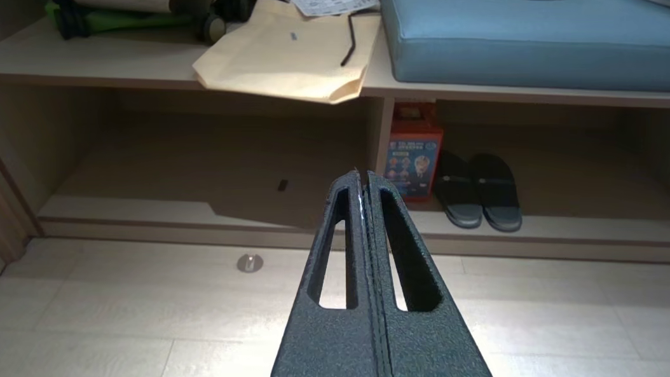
Estimate the distance between the camera and the slippers at 493,190.
Answer: 103.1 cm.
Which one is more in the foreground, pixel 588,131 or pixel 124,363?
Answer: Pixel 124,363.
From pixel 519,327, how far is the slippers at 493,190?
Answer: 33.4 cm.
how about pixel 519,327, is it farther than 200 cm from the camera
True or false?
Answer: False.
For pixel 117,276 and pixel 632,36, whose distance to the camera is larger?
Answer: Pixel 117,276.
How much distance lies between pixel 117,276 and pixel 105,240, point to point?
Answer: 12.4 cm.
